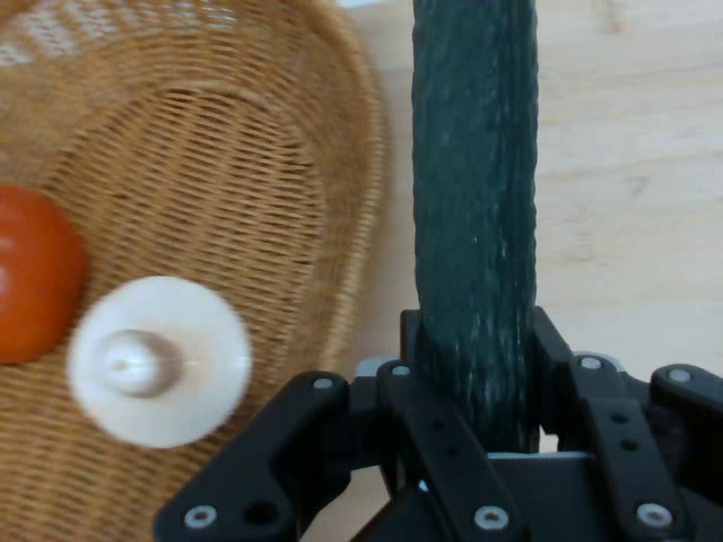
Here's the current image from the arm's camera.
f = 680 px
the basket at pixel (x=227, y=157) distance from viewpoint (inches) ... 14.4
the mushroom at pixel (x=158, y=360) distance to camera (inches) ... 11.3
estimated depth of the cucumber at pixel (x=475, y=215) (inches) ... 6.2
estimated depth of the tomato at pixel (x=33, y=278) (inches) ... 12.5
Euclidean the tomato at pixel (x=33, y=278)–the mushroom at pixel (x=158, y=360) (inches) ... 3.2
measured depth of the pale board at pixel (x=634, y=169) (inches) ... 13.6
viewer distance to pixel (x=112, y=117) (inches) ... 14.9
